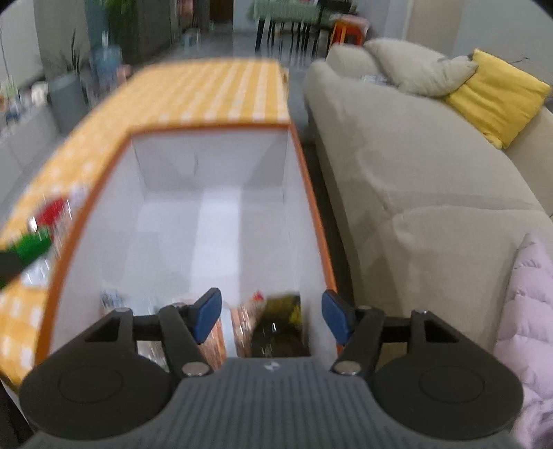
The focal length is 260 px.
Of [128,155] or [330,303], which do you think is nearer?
[330,303]

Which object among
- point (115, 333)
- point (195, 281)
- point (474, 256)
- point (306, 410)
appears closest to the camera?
point (306, 410)

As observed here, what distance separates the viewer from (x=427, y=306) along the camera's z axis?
0.325m

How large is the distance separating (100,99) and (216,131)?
224.0 cm

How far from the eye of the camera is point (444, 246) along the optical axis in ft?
1.154

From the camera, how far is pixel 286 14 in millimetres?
2260

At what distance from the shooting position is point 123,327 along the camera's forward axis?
2.75 inches

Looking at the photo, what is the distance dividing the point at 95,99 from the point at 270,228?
2379 millimetres

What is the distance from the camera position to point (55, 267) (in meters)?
0.152

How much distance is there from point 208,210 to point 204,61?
89.9 centimetres

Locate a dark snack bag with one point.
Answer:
(280, 332)

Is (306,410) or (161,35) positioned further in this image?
(161,35)

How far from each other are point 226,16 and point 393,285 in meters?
5.745

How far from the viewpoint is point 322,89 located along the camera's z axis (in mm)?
868

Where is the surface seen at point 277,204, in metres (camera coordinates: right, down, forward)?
(0.006, -0.039, 0.359)

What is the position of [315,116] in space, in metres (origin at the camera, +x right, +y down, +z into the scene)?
(0.163, -0.445, 0.909)

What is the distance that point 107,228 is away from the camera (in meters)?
0.242

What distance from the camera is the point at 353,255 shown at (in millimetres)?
564
